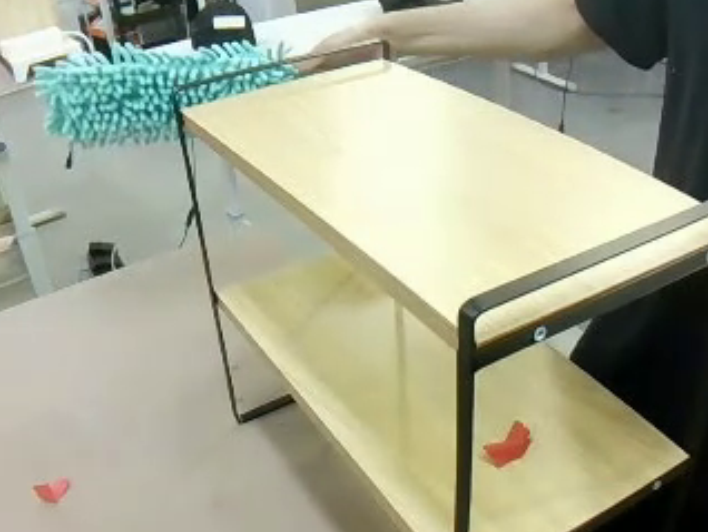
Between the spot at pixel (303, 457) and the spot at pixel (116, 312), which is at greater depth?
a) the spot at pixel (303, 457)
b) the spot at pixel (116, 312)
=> b
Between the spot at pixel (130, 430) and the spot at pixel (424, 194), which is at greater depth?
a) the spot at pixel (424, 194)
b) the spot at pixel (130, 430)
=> b
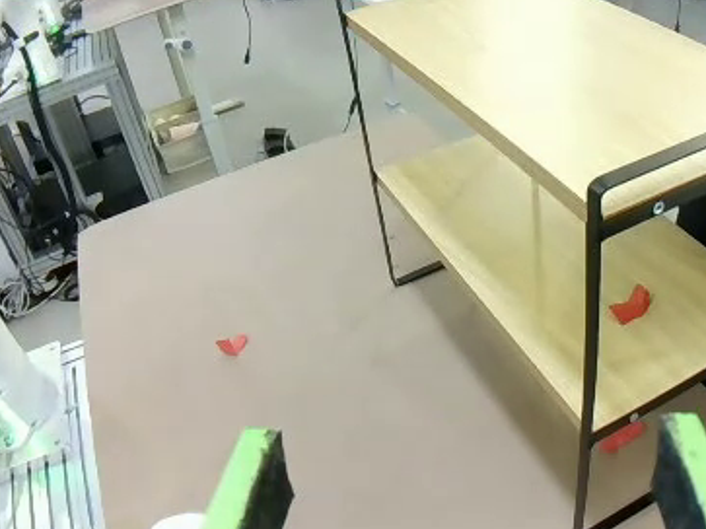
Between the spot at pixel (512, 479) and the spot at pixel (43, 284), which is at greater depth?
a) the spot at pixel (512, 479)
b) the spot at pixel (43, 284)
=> b
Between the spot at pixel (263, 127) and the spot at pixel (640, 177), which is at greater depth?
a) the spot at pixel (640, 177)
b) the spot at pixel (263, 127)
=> b
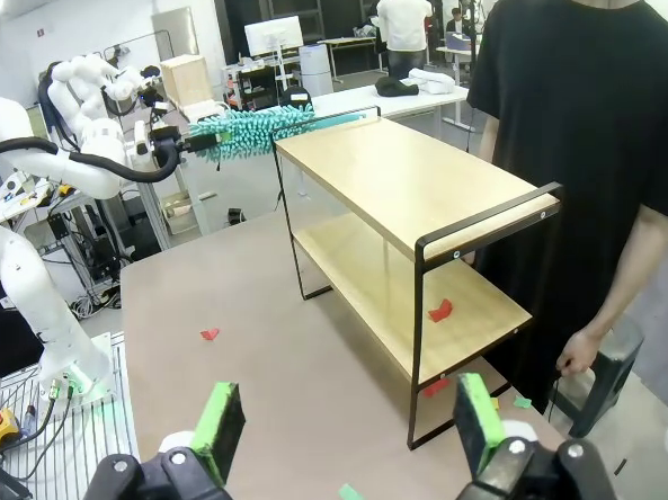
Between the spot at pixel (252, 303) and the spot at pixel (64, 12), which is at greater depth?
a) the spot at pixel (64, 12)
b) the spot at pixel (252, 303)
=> a
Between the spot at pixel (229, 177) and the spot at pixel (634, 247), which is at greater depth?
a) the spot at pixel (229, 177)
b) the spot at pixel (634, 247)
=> a
